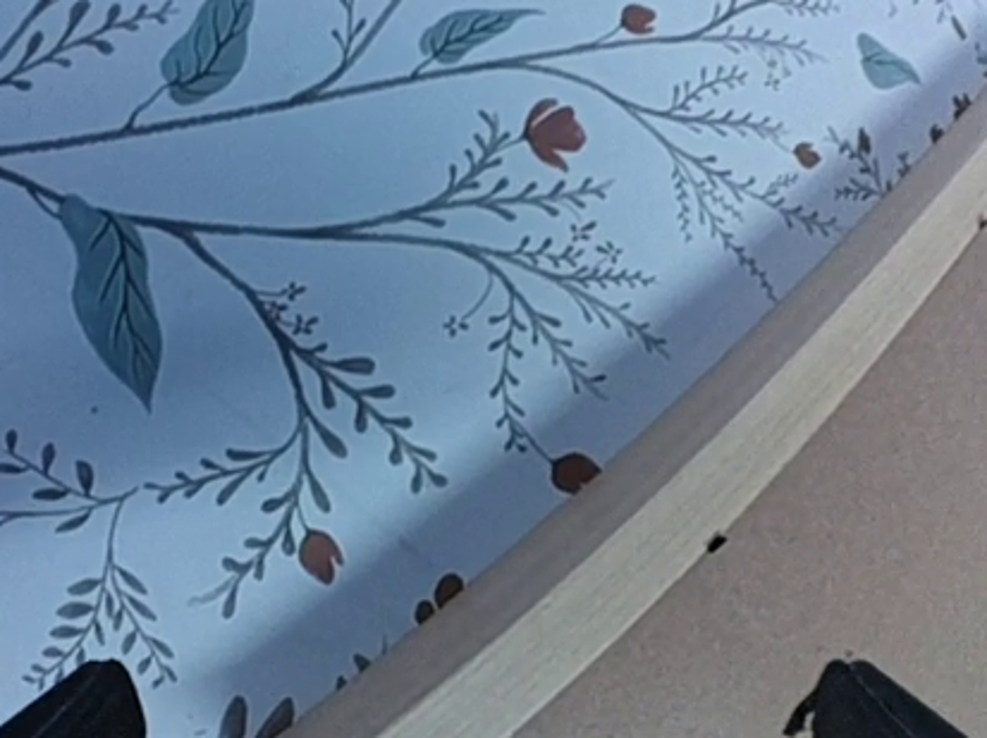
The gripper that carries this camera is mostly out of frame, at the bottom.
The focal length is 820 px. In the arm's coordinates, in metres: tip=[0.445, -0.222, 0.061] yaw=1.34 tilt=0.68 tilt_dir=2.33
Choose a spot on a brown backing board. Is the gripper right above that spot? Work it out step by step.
Brown backing board: pixel (971, 533)
Spot straight below the gripper: (350, 606)
Error right in the picture ≈ 0.174 m
Error up in the picture ≈ -0.003 m
Picture right, in the arm's axes = (cos(yaw), sin(yaw)) = (cos(1.34), sin(1.34)) = (0.229, 0.973)
Picture up, in the arm's axes = (-sin(yaw), cos(yaw)) = (-0.973, 0.229)
Move = error right × picture right + error up × picture up = 0.174 × (0.229, 0.973) + (-0.003) × (-0.973, 0.229) = (0.043, 0.169) m
Target = tip + move = (0.445, -0.222) + (0.043, 0.169) = (0.488, -0.053) m
Length of the move = √(0.043² + 0.169²) = 0.174 m
Lined up (within 0.02 m)? 0.174 ≥ 0.02, so no
